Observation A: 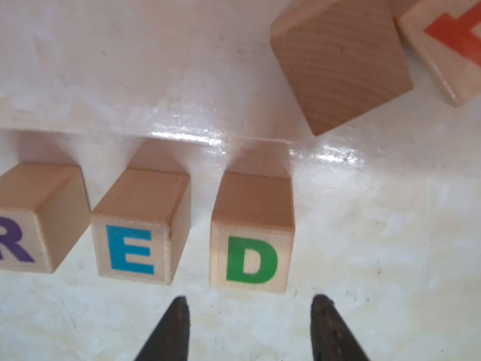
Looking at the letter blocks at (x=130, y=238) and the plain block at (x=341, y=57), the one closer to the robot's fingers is the letter blocks.
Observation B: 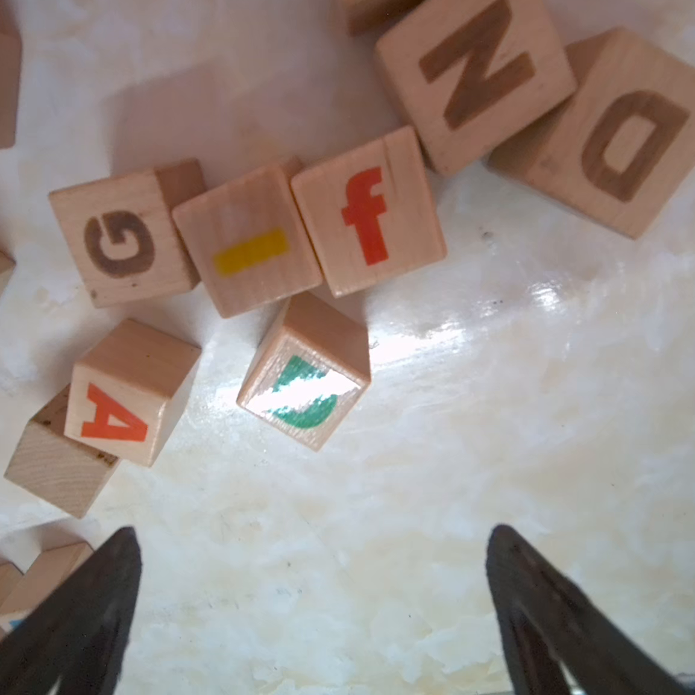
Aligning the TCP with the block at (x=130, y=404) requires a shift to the left.
